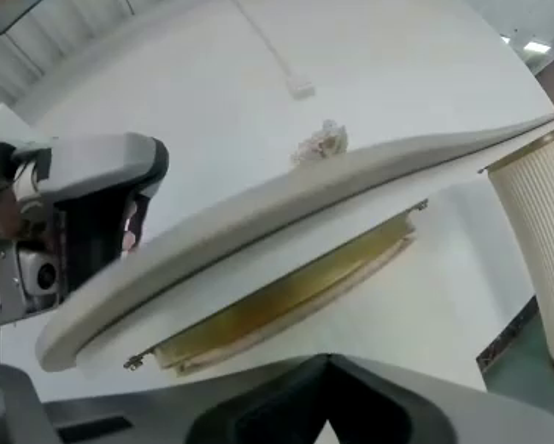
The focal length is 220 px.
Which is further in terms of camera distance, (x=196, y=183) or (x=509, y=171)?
(x=196, y=183)

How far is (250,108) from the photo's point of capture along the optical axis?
831 millimetres

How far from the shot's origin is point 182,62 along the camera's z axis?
93.3 cm

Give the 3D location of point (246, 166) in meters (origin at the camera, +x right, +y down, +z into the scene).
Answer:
(-0.107, -0.187, 0.771)

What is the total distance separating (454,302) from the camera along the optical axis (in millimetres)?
590

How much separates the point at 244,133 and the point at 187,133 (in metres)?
0.221

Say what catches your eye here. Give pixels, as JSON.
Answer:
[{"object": "shallow wood-coloured drawer", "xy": [291, 283]}]

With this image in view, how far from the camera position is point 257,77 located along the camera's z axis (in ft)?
2.853

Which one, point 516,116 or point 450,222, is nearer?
point 450,222

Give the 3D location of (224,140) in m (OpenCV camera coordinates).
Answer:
(-0.195, -0.291, 0.805)

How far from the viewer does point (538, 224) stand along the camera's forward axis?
0.315 meters

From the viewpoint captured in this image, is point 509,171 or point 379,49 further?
point 379,49

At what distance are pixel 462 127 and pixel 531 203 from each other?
62.7cm

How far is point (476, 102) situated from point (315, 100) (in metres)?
0.869

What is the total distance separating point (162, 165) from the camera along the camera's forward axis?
13.9 centimetres

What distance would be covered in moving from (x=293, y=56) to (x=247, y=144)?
0.492 m

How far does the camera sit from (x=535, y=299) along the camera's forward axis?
0.534 meters

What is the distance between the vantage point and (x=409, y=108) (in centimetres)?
79.3
